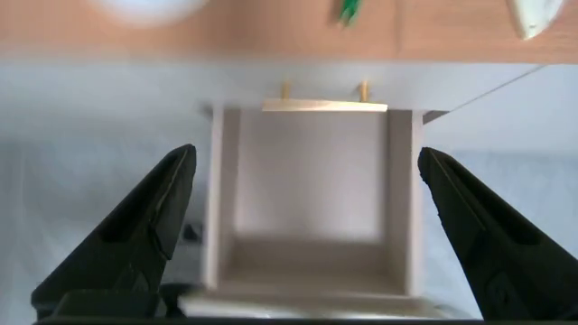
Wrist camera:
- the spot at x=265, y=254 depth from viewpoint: 0.646 m
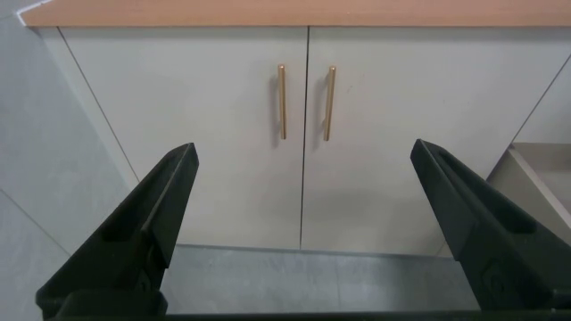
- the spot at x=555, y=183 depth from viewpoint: 0.622 m
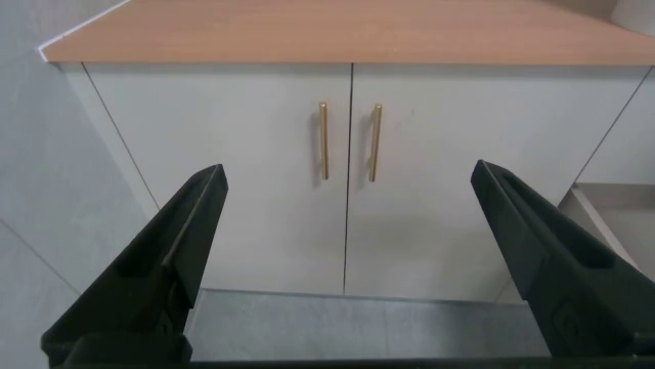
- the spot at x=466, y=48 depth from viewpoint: 0.442 m
